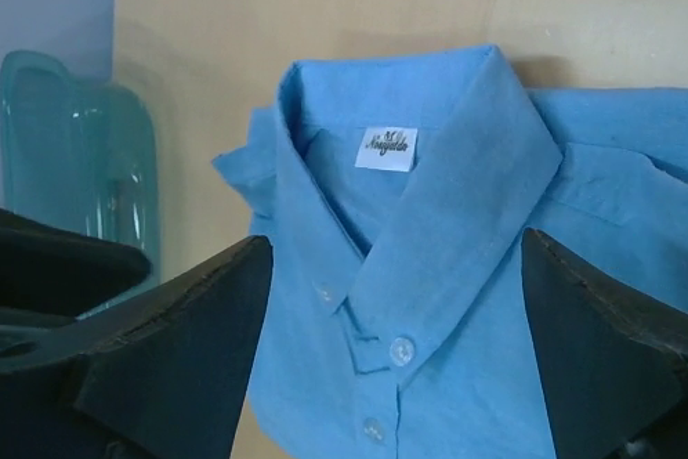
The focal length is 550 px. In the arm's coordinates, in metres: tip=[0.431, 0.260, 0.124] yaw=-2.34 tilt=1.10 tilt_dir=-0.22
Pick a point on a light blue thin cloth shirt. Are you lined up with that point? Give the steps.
Light blue thin cloth shirt: pixel (394, 380)
Where the gripper would land if lowered vertically: (552, 222)
Offset right in the image ~ -0.074 m
Offset up in the image ~ -0.076 m
Image right, in the arm's axes = (cos(yaw), sin(yaw)) = (cos(-2.34), sin(-2.34)) = (-0.696, -0.718)
Image up, in the arm's axes = (-sin(yaw), cos(yaw)) = (0.718, -0.696)
Move = offset right * image right + offset up * image up = -0.074 * (-0.696, -0.718) + (-0.076) * (0.718, -0.696) = (-0.003, 0.106) m
Goal = tip + move = (0.431, 0.260) + (-0.003, 0.106) = (0.428, 0.366) m
Distance to move = sqrt((-0.003)**2 + 0.106**2) = 0.106 m
Lined up (within 0.02 m)? 0.106 >= 0.02, so no
